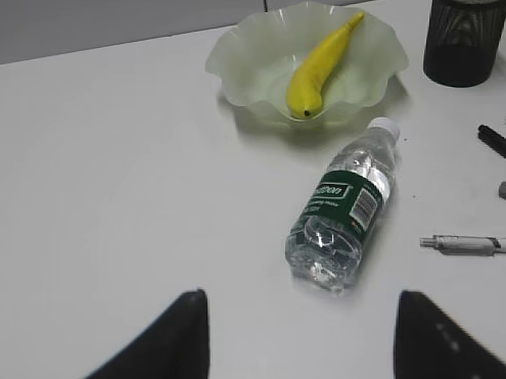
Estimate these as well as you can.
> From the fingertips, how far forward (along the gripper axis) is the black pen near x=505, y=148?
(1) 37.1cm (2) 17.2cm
(1)
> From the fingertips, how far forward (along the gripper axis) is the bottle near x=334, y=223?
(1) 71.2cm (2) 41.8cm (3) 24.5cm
(3)
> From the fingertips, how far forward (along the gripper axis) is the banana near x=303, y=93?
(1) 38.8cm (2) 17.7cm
(1)
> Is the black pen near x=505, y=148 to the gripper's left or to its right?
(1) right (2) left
(1)
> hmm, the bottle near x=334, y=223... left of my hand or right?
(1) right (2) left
(1)
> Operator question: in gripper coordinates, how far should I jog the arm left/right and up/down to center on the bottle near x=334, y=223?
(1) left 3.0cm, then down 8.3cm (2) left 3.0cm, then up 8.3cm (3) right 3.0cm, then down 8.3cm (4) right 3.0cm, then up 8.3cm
(3)
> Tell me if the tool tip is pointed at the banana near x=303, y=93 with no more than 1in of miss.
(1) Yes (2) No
(1)
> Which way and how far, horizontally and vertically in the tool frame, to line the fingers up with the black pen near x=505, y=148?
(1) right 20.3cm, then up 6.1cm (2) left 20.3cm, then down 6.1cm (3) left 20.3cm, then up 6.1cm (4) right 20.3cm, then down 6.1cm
(4)
